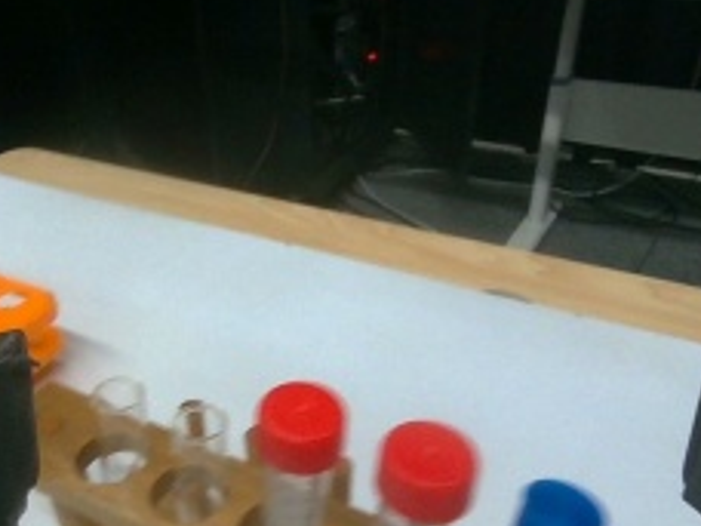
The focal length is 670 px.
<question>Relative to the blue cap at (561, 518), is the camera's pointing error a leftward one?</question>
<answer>yes</answer>
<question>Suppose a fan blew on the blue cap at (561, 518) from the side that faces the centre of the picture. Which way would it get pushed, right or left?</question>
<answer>right</answer>
